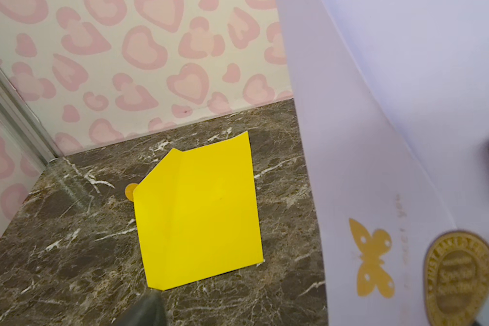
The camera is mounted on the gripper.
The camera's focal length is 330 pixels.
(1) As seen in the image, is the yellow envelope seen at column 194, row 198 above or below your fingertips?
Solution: above
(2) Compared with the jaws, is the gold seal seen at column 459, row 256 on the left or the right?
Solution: right
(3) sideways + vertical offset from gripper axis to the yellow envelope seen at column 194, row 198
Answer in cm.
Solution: left by 13.2 centimetres; down by 19.4 centimetres
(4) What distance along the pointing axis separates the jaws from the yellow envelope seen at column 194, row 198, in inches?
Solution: approximately 11.3 inches
